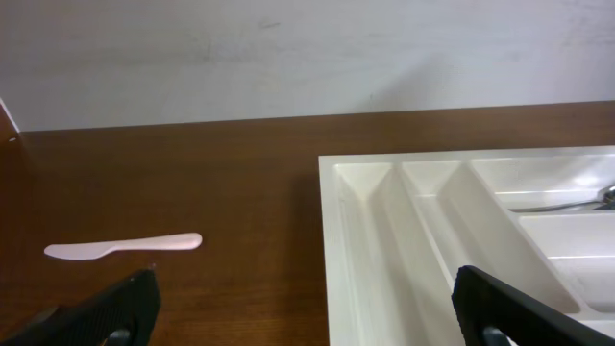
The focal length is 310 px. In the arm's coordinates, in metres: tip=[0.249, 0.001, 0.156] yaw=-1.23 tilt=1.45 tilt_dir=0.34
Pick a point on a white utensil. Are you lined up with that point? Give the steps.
White utensil: at (186, 240)
Going straight down, the gripper lands: below the picture
Gap right in the picture ≈ -0.139 m
Gap up in the picture ≈ 0.184 m
Picture right, in the arm's axes = (cos(yaw), sin(yaw)) = (cos(-1.23), sin(-1.23)) = (0.334, -0.942)
Picture up, in the arm's axes = (-sin(yaw), cos(yaw)) = (0.942, 0.334)
Move = gap right × picture right + gap up × picture up = -0.139 × (0.334, -0.942) + 0.184 × (0.942, 0.334) = (0.127, 0.192) m
New position = tip + move = (0.249, 0.001) + (0.127, 0.192) = (0.376, 0.193) m
Distance to move = √(0.127² + 0.192²) = 0.230 m
Lined up (within 0.02 m)? 0.230 ≥ 0.02, so no
